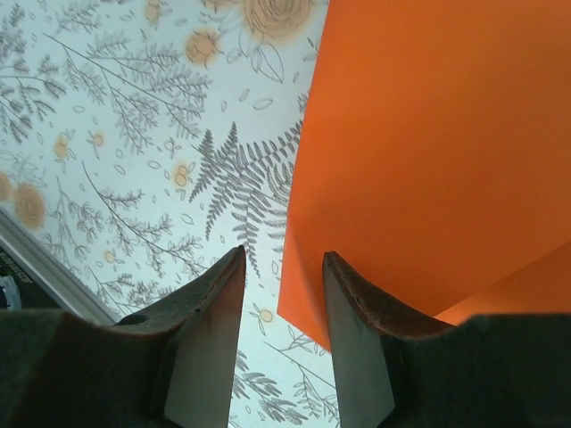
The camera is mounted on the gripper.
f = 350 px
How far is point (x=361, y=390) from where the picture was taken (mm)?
I'd estimate 72 millimeters.
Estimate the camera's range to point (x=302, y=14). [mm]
It's about 190 millimeters away.
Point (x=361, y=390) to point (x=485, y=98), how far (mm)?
It's about 123 millimeters.
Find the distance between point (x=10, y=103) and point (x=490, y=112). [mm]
Approximately 350 millimeters.
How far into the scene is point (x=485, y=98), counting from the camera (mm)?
Looks like 138 millimeters.
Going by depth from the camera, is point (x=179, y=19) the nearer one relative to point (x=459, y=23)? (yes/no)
no
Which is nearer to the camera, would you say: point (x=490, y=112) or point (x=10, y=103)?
Closer: point (x=490, y=112)
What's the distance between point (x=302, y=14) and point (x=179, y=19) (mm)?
I'd say 83 millimeters.
